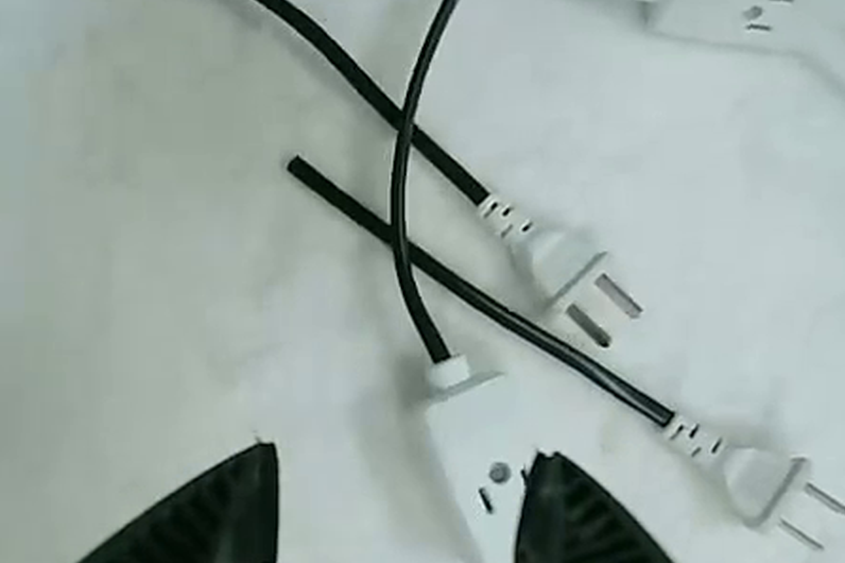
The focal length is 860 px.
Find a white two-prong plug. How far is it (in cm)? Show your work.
Position in the image: (762, 480)
Edge pixels: (739, 518), (764, 448)
Span in pixels = sqrt((764 - 739)**2 + (518 - 448)**2) = 74 px
Real span ~ 2.0 cm
Distance = focal length * real span / span in pixels = 860 * 2.0 / 74 = 23.2 cm
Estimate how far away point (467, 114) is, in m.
0.239
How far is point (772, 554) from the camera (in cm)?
23.7
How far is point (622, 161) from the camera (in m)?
0.242
